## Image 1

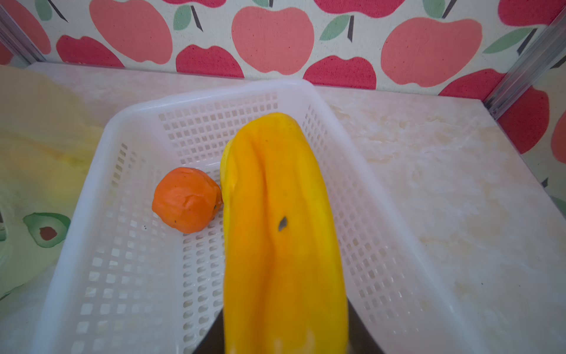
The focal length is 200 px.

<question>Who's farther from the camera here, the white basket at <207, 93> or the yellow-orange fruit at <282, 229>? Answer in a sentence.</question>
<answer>Seen from the camera, of the white basket at <207, 93> and the yellow-orange fruit at <282, 229> the further one is the white basket.</answer>
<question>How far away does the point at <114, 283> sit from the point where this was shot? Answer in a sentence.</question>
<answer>The distance from the camera to the point at <114, 283> comes out to 0.166 meters.</answer>
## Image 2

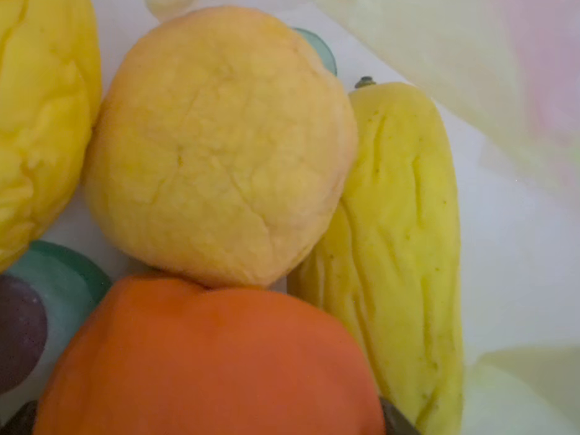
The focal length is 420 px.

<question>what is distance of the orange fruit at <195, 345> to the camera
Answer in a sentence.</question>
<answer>In camera coordinates, the orange fruit at <195, 345> has a depth of 0.071 meters.</answer>
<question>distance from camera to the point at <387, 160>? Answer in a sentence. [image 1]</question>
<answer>The point at <387, 160> lies at roughly 0.340 meters from the camera.</answer>
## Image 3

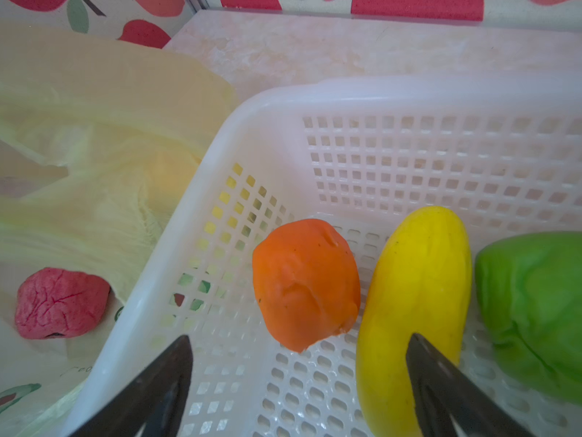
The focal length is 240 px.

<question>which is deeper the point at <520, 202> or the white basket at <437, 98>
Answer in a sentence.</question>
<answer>Of the point at <520, 202> and the white basket at <437, 98>, the one sitting further away is the point at <520, 202>.</answer>
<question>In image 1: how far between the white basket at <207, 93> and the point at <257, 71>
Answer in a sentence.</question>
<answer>The direct distance between the white basket at <207, 93> and the point at <257, 71> works out to 0.271 meters.</answer>
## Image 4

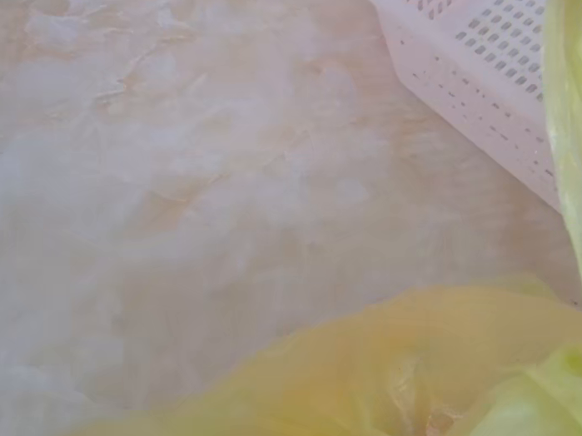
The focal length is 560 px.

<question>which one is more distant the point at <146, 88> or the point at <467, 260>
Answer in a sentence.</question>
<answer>Between the point at <467, 260> and the point at <146, 88>, the one that lies farther from the camera is the point at <146, 88>.</answer>
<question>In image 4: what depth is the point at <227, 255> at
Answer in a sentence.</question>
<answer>The camera is separated from the point at <227, 255> by 0.357 meters.</answer>
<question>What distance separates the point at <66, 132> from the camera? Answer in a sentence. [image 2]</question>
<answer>Measured from the camera, the point at <66, 132> is 0.067 meters away.</answer>
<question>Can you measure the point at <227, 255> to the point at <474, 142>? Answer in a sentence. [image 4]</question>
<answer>As the crow flies, the point at <227, 255> to the point at <474, 142> is 0.176 meters.</answer>
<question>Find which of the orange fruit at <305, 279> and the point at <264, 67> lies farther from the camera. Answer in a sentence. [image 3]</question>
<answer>When the orange fruit at <305, 279> and the point at <264, 67> are compared by camera distance, the farther is the point at <264, 67>.</answer>
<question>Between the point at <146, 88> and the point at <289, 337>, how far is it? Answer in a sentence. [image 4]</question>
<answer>The direct distance between the point at <289, 337> and the point at <146, 88> works out to 0.203 meters.</answer>
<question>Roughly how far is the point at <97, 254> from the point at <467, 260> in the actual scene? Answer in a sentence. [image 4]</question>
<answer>In the real scene, the point at <97, 254> and the point at <467, 260> are separated by 0.228 meters, point to point.</answer>
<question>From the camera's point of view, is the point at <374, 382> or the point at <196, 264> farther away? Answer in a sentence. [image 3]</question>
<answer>Between the point at <196, 264> and the point at <374, 382>, the object deeper in the scene is the point at <196, 264>.</answer>
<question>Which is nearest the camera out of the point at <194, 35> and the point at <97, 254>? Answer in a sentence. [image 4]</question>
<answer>For the point at <194, 35> versus the point at <97, 254>, closer to the camera is the point at <97, 254>.</answer>
